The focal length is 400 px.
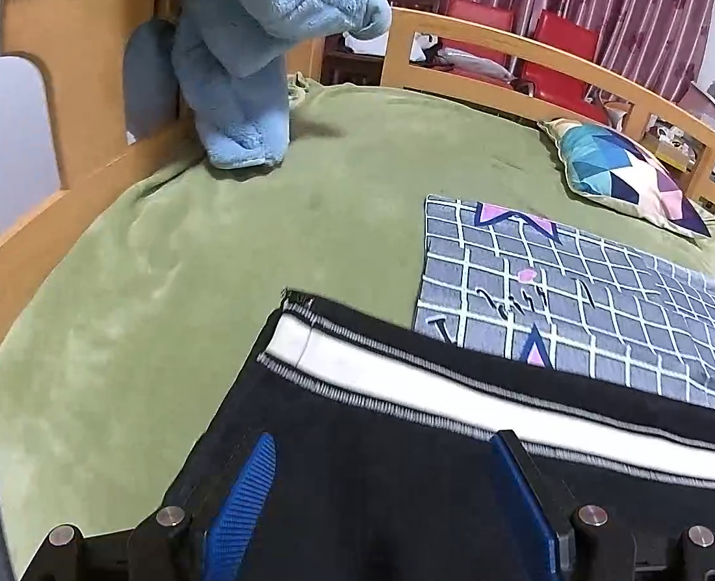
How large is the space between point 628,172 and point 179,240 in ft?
2.516

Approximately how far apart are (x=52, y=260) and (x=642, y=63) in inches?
107.21

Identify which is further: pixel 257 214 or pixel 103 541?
pixel 257 214

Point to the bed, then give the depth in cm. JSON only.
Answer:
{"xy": [140, 285], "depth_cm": 31.8}

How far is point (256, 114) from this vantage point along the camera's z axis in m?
0.500

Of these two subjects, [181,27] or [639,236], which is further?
[639,236]

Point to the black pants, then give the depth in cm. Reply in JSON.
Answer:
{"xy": [452, 506], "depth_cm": 19.5}

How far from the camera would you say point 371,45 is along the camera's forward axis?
156.0 centimetres

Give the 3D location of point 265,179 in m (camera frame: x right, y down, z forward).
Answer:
(-0.120, -0.146, 0.499)

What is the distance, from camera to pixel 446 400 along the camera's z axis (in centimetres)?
25.0

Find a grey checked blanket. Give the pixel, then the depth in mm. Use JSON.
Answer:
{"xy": [647, 310], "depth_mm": 374}

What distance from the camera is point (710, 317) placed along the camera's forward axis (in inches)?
16.67

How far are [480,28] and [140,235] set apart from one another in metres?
0.870

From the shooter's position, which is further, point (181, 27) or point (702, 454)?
point (181, 27)

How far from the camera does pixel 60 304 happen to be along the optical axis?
0.282m

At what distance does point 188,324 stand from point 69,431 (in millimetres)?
126

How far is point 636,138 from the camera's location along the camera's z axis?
0.832 m

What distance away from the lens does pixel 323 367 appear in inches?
9.78

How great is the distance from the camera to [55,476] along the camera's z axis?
173 millimetres

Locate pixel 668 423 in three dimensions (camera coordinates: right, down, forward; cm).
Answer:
(26.8, 10.7, 25.4)
